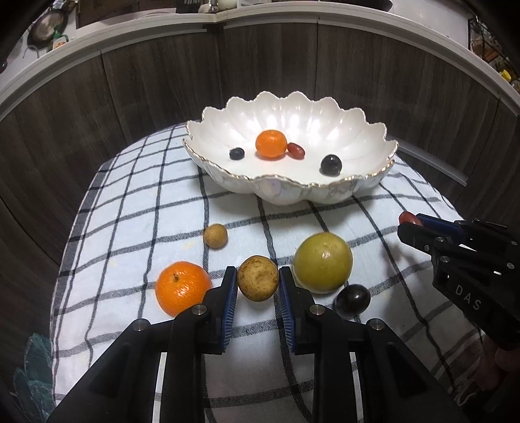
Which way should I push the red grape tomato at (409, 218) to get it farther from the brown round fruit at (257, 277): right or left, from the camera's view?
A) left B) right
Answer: B)
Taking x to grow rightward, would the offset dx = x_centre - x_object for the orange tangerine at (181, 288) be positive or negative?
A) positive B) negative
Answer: A)
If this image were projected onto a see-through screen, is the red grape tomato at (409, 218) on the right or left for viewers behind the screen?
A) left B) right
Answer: A)
